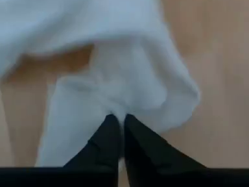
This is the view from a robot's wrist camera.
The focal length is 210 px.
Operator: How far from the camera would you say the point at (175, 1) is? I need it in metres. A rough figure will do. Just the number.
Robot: 0.13
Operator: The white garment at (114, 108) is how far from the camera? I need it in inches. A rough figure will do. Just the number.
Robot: 5
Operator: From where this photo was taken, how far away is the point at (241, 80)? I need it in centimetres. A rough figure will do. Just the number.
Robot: 13
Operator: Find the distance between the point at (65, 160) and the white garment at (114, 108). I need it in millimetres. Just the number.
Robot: 41
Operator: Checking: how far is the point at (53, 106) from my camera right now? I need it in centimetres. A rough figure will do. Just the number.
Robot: 12
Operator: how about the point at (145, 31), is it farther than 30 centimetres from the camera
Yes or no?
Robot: No.
